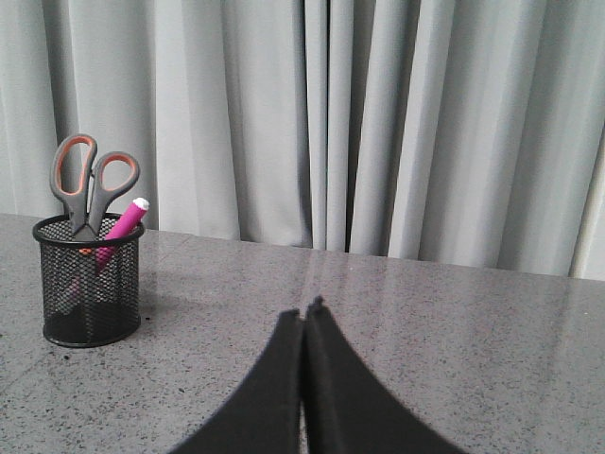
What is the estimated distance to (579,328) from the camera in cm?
50.8

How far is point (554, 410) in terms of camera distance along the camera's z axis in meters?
0.364

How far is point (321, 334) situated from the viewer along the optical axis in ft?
0.314

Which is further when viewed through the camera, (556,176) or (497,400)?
(556,176)

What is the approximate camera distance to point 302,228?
2.460 feet

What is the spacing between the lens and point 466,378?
396 mm

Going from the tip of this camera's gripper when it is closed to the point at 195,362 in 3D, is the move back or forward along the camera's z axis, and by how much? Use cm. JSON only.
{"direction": "forward", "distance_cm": 27.1}

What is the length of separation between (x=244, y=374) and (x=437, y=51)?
482mm

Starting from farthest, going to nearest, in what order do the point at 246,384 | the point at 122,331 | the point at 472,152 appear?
the point at 472,152 > the point at 122,331 > the point at 246,384

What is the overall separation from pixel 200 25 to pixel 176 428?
1.717 feet

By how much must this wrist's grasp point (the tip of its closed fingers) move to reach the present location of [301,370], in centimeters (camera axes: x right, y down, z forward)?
(-0.2, -0.3, -3.1)

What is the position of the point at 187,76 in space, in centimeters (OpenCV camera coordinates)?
(-16.5, -19.7, 64.9)

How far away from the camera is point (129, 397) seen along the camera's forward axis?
0.338 meters

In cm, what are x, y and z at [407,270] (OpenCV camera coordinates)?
(14.1, 7.3, 64.3)

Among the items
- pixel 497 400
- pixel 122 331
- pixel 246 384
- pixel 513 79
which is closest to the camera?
pixel 246 384

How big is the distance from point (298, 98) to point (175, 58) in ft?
0.597

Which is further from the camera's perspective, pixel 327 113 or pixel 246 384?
pixel 327 113

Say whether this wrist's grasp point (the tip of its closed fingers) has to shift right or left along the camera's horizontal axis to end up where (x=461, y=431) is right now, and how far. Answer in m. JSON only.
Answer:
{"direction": "right", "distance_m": 0.110}

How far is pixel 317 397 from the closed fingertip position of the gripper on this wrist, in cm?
3.9

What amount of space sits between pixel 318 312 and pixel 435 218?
62.9 cm

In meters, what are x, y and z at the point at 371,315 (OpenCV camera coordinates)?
(0.070, 0.106, 0.499)

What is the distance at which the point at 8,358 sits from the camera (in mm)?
376

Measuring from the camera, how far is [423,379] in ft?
1.279

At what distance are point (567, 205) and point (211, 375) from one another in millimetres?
537

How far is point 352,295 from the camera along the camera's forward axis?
54.6cm

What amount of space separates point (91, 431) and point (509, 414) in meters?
0.299

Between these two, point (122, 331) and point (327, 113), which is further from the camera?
point (327, 113)
